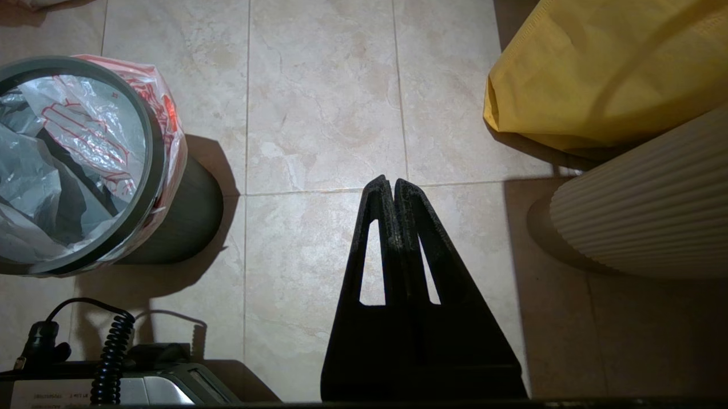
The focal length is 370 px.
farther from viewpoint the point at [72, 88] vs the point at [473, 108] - the point at [473, 108]
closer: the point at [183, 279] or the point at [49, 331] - the point at [49, 331]
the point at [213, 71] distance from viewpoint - 74.1 cm
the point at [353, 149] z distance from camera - 70.7 cm
